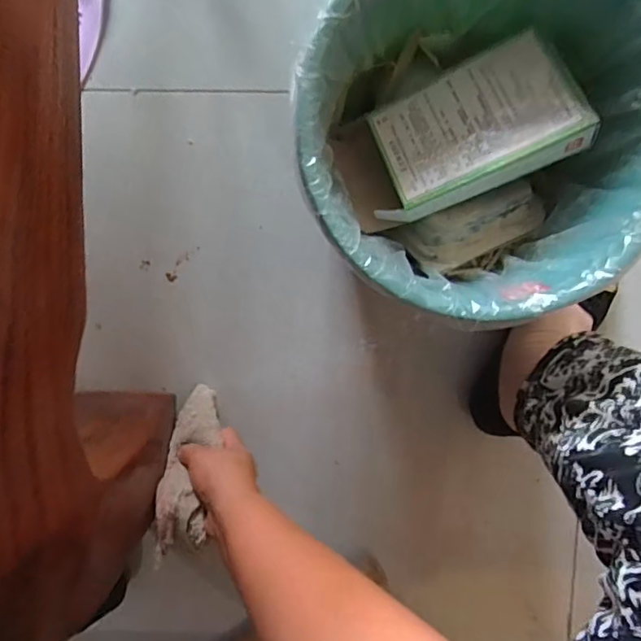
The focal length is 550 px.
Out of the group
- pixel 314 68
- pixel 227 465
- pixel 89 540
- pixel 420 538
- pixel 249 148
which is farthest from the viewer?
pixel 420 538

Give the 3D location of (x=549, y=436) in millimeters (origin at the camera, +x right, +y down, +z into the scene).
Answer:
(165, 83, 395)

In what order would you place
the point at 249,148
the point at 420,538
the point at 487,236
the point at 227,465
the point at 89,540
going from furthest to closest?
1. the point at 420,538
2. the point at 249,148
3. the point at 227,465
4. the point at 487,236
5. the point at 89,540

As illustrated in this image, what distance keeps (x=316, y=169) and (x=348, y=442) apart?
1.163ft

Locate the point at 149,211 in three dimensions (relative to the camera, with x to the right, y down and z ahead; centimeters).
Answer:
(-17.8, -11.3, 57.1)

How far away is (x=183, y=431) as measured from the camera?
0.535 metres

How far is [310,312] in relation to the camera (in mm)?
593

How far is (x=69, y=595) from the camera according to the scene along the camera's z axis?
337 mm

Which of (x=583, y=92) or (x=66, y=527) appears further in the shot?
(x=583, y=92)

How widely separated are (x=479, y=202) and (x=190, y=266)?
308mm

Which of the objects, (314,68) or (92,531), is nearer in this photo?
(314,68)

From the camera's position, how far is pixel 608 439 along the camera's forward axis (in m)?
0.331

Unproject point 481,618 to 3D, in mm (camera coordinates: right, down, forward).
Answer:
(180, 333, 613)

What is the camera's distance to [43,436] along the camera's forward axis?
30.6 centimetres

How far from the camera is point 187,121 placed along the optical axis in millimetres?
556

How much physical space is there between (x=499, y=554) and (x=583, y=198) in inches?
16.19

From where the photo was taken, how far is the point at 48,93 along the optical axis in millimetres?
292

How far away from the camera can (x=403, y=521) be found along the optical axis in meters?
0.690

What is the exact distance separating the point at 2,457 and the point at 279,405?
34.5cm

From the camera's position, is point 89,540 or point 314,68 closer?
point 314,68

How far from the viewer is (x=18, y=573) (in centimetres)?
29.6

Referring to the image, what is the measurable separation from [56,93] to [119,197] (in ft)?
0.904

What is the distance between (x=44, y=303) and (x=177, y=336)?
0.291 meters
